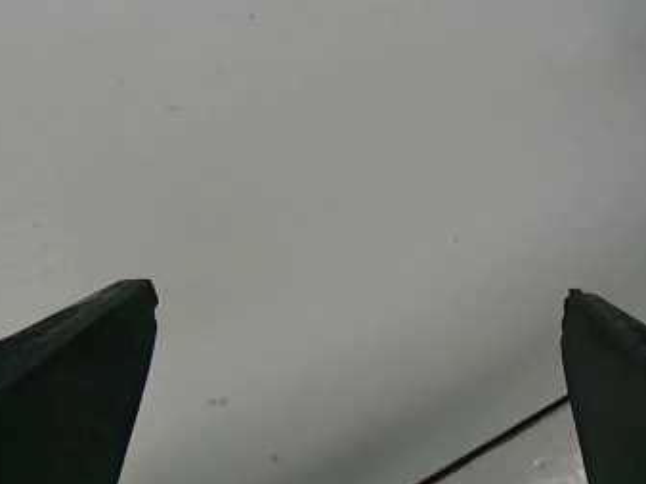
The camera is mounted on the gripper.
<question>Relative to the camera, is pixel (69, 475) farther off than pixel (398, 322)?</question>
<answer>no</answer>
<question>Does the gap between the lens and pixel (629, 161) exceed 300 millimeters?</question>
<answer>yes</answer>
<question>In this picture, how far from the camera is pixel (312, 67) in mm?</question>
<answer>446</answer>
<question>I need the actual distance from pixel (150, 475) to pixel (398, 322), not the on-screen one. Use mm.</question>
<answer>149</answer>
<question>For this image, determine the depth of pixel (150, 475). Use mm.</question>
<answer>367</answer>
